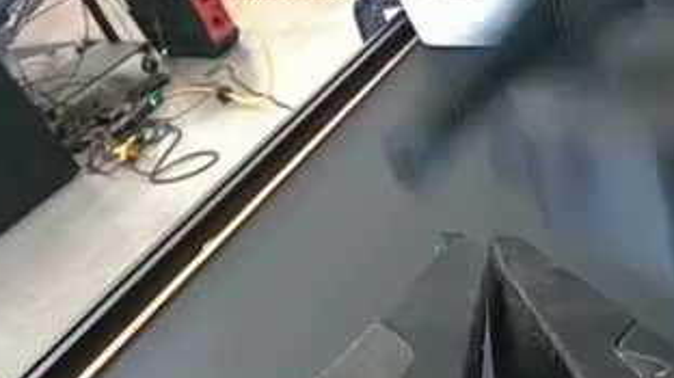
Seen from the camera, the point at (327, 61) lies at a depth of 2716 mm.
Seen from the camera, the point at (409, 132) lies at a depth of 506 mm.
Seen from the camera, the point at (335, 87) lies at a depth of 572 mm.
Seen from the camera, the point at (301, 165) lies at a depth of 528 mm.
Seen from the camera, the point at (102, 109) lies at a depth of 3171 mm.
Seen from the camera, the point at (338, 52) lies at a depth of 2745 mm.
